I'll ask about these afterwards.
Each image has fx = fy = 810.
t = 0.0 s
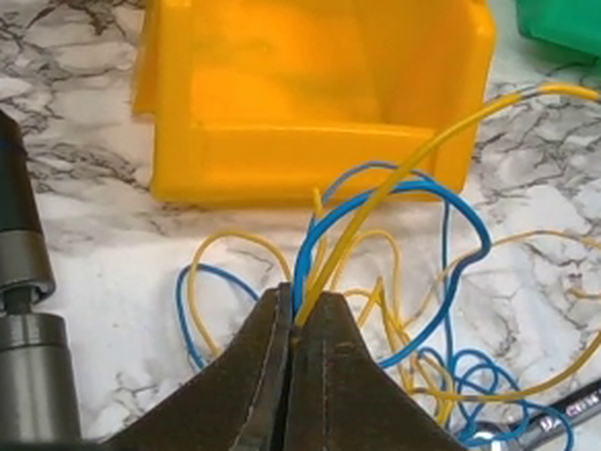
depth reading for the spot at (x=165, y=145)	266 millimetres
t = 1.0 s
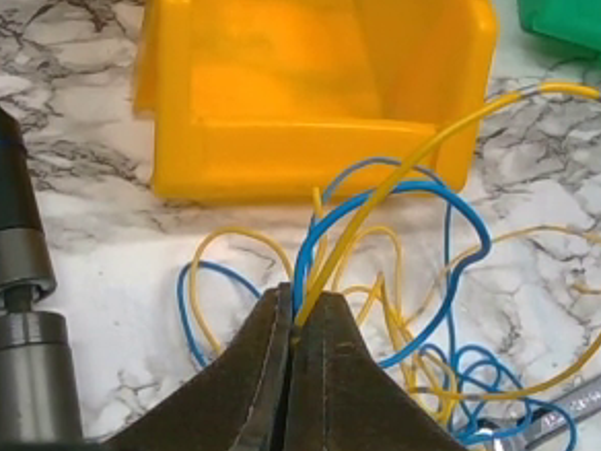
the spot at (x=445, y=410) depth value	290 millimetres
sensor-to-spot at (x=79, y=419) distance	241 millimetres
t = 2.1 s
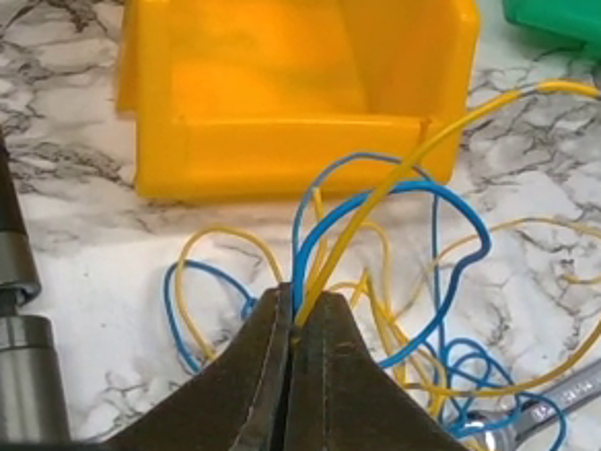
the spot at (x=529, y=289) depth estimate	333 millimetres
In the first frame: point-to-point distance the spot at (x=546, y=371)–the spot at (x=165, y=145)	174 millimetres
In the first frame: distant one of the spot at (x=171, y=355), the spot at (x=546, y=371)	The spot at (x=546, y=371)
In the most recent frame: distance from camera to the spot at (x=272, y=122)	279 millimetres
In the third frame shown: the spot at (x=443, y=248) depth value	330 millimetres
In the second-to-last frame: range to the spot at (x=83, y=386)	262 millimetres
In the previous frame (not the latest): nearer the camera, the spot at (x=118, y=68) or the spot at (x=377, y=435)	The spot at (x=377, y=435)
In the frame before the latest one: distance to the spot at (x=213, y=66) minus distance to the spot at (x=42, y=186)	46 millimetres
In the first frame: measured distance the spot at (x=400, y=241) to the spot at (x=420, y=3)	97 millimetres
